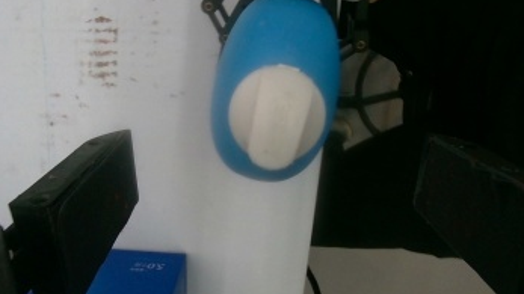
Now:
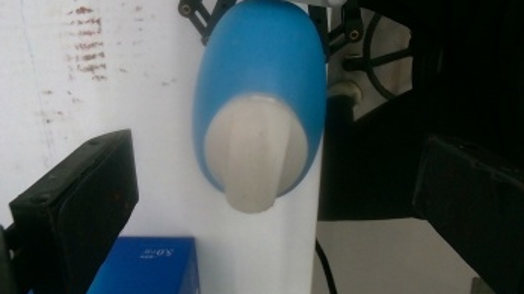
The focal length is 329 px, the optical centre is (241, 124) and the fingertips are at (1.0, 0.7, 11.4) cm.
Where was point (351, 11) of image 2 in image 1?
[360, 21]
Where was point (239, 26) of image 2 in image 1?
[265, 11]
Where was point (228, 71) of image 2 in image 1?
[255, 46]
